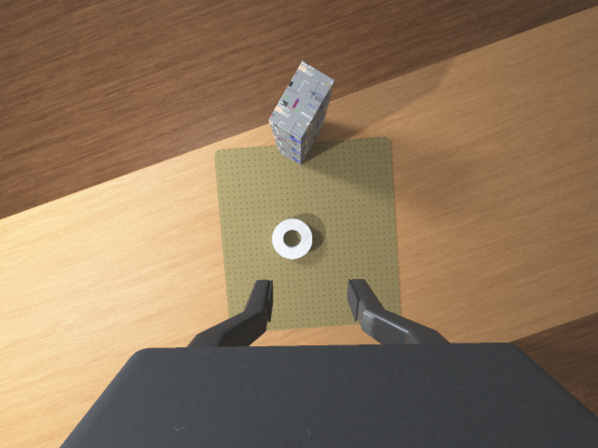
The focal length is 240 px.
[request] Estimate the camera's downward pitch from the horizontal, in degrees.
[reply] approximately 87°
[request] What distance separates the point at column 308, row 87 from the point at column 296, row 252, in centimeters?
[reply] approximately 24.7 centimeters
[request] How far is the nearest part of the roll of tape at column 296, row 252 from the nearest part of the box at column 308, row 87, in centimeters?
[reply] approximately 9.5 centimeters
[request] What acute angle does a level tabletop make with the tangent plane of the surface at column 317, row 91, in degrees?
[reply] approximately 0°
